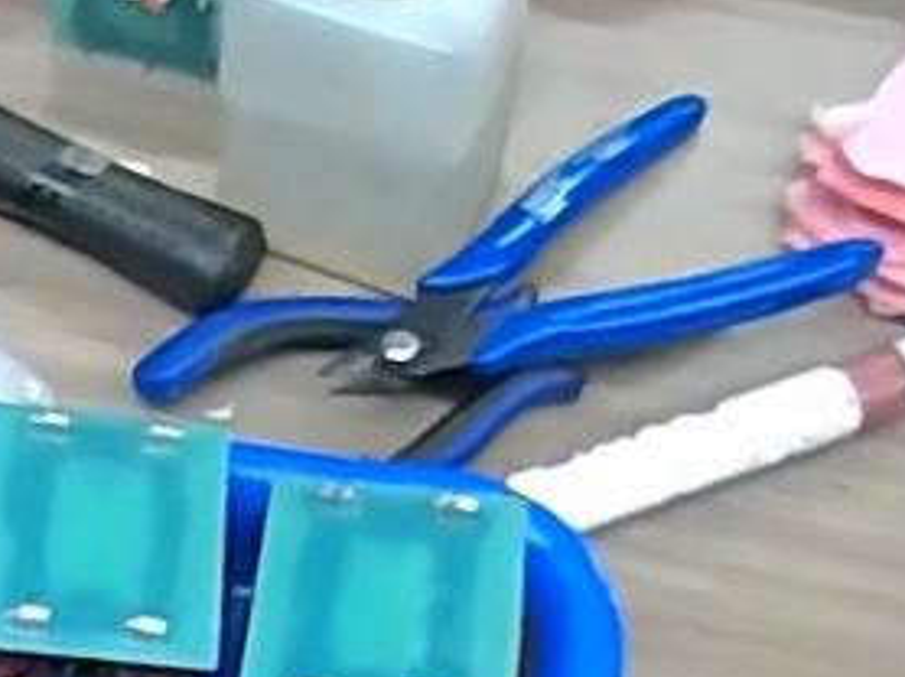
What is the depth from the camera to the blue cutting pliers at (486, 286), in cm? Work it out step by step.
Opposite edges: (130, 381), (705, 120)
Physical size parallel to the image plane ≈ 13.5 cm
Apparent size = √((705 − 130)² + (381 − 120)²) = 631 px
Focal length ≈ 1860 px
Distance from the camera = focal length × physical size ÷ apparent size = 1860 × 13.5 ÷ 631 = 39.8 cm
